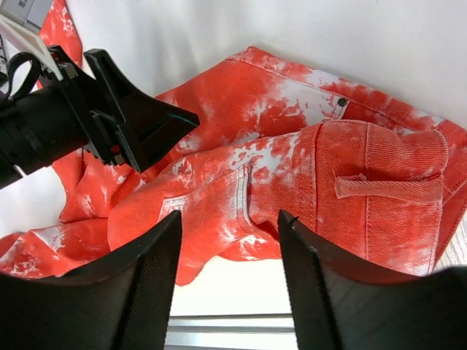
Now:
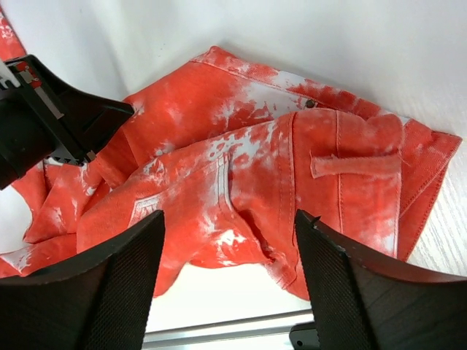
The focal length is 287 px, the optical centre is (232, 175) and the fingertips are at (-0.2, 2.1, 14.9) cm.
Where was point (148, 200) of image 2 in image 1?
[176, 200]
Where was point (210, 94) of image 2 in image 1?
[244, 91]
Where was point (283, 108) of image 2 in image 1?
[315, 106]
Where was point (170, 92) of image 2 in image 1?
[206, 88]
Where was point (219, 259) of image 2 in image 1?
[242, 255]
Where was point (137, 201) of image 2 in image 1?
[165, 200]
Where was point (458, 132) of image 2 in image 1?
out of view
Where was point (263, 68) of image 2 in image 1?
[298, 66]
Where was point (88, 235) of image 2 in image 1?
[119, 226]
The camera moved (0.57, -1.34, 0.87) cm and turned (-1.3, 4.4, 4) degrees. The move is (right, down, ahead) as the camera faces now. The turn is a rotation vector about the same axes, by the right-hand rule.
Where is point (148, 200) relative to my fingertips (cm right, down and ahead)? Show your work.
In image 1: (176, 200)
Lens distortion: small
Corrected for the turn = (176, 200) rotated by (1.3, -4.4, -4) degrees = (155, 199)
Shift in x = 155 - 148 = 7 px, too small to triangulate
Estimated depth ≈ 26.4 cm
Right of the camera = (x - centre x) * depth / focal length = (148 - 232) * 26.4 / 287 = -7.7 cm
Down from the camera = (y - centre y) * depth / focal length = (200 - 175) * 26.4 / 287 = 2.3 cm
From the fingertips = (right, down, depth) - fingertips = (-7.7, 2.3, 26.4) - (-0.2, 2.1, 14.9) = (-7.5, 0.2, 11.5) cm
Between the fingers? no
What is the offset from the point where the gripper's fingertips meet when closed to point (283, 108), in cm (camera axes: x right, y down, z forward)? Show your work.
In image 1: (315, 106)
Lens distortion: small
Corrected for the turn = (315, 106) rotated by (1.3, -4.4, -4) degrees = (287, 96)
Shift in y = 96 - 108 = -12 px
Pixels from centre = 96 - 175 = -79 px
Depth = (focal length * move down - pixels from centre * move ahead) / shift = (287 * (-1.34) - (-79) * 0.87) / (-12) = (-384.58 - (-68.73)) / (-12) = -315.85 / (-12) = 26.3 cm
Right of the camera = (x - centre x) * depth / focal length = (283 - 232) * 26.3 / 287 = 4.7 cm
Down from the camera = (y - centre y) * depth / focal length = (108 - 175) * 26.3 / 287 = -6.1 cm
From the fingertips = (right, down, depth) - fingertips = (4.7, -6.1, 26.3) - (-0.2, 2.1, 14.9) = (4.9, -8.2, 11.4) cm
Between the fingers? no
